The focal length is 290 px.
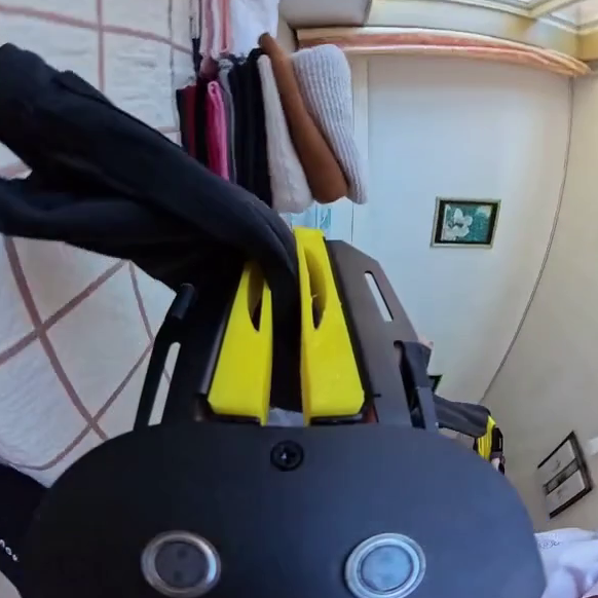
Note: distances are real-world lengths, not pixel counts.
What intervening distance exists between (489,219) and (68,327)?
2758 mm

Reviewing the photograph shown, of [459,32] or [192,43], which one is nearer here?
[192,43]

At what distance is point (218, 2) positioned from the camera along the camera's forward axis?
14.55 inches

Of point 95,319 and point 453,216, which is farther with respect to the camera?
point 453,216

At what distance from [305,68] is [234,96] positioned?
0.150 m

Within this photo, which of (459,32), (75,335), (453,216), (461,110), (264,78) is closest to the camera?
(75,335)

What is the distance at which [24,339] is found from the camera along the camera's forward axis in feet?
0.779

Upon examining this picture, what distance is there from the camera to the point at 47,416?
274 mm

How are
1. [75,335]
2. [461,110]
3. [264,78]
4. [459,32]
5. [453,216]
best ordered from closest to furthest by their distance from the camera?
[75,335] < [264,78] < [459,32] < [461,110] < [453,216]

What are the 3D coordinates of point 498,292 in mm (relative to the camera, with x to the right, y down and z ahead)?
(1964, 29, 2483)

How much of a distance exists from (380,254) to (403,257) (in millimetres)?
214

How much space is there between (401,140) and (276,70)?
6.232 feet

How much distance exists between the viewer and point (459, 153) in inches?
73.73

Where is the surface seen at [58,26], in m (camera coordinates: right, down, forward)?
(-0.293, -0.310, 0.155)

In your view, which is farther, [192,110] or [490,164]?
[490,164]

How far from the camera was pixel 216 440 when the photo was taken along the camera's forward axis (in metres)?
0.055

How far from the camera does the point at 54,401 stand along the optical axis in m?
0.286

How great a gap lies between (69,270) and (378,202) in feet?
7.569

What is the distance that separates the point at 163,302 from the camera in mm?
513

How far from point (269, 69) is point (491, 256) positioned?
2634mm

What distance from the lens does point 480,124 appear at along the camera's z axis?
1.696m

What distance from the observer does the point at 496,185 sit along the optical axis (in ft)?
6.371

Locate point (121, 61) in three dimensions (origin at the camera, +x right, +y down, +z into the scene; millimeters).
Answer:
(-271, -349, 280)
